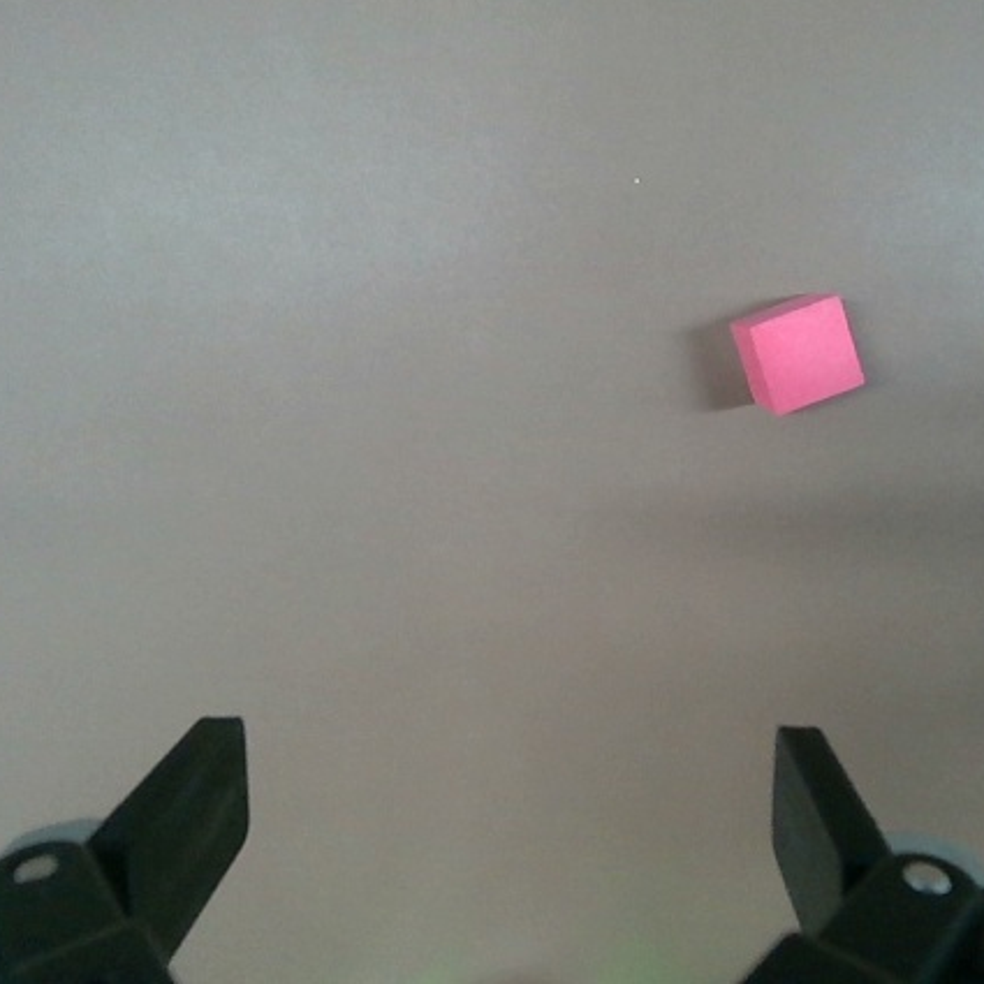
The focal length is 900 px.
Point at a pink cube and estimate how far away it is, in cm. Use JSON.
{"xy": [799, 357], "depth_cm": 55.8}
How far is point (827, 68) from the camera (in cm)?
58.5
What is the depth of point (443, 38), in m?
0.577
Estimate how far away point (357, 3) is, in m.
0.572
